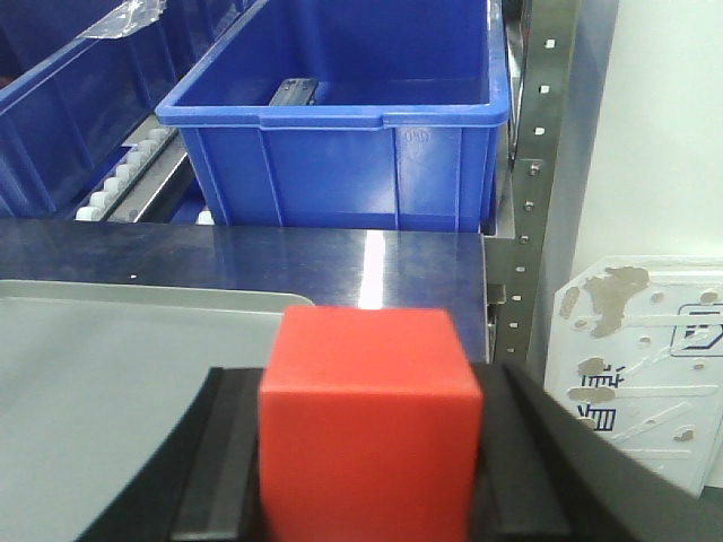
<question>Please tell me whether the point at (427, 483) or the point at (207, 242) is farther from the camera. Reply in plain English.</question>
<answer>Depth comparison of the point at (427, 483) and the point at (207, 242): the farther is the point at (207, 242).</answer>
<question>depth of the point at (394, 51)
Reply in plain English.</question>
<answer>Measured from the camera, the point at (394, 51) is 93.9 centimeters away.</answer>
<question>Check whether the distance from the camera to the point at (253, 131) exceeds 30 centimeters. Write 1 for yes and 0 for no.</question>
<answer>1</answer>
